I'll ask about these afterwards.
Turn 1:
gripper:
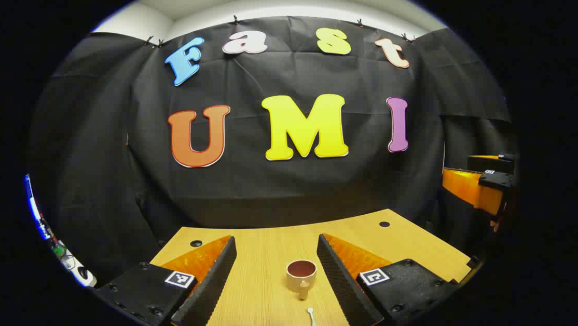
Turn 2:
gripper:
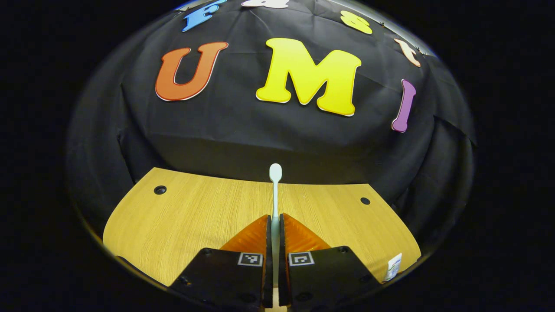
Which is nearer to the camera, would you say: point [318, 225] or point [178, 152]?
point [318, 225]
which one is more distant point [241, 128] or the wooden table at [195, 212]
point [241, 128]
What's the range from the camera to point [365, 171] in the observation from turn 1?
68.9cm
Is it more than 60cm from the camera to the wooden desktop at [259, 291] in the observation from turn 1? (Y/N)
N
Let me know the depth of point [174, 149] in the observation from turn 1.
58.3cm
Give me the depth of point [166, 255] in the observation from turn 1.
36.5cm
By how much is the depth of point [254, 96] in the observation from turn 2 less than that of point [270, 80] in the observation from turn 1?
23.2cm
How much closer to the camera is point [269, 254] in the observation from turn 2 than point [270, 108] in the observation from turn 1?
55.9cm
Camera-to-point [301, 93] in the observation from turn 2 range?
39.2cm
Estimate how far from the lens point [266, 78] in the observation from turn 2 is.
36.9cm
